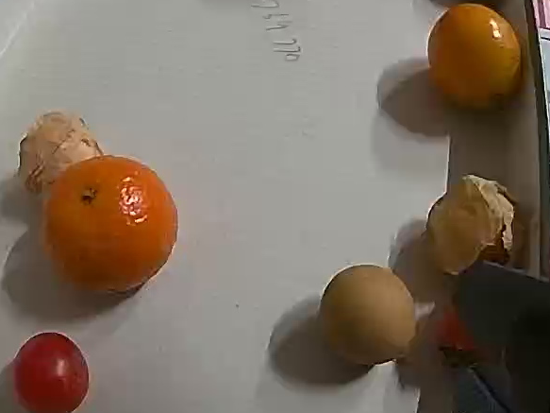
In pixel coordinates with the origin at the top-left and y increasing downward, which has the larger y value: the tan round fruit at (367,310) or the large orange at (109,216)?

the tan round fruit

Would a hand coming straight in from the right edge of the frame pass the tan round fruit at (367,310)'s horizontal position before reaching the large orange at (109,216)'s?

yes

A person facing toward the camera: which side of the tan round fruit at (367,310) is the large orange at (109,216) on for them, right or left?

right

